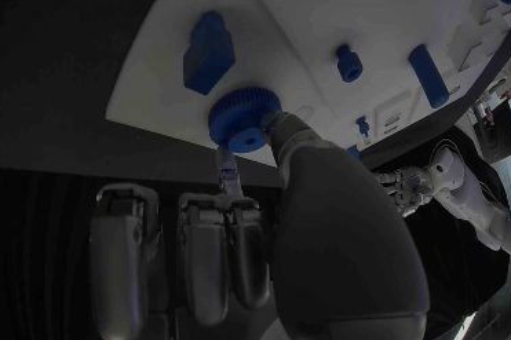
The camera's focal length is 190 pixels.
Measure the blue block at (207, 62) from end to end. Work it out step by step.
Real size ≈ 2.9 cm
Edge pixels: (198, 91), (222, 18)
Size in the image = √((222 − 198)² + (91 − 18)²) = 77 px
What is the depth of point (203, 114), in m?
0.133
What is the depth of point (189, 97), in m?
0.112
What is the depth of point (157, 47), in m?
0.075
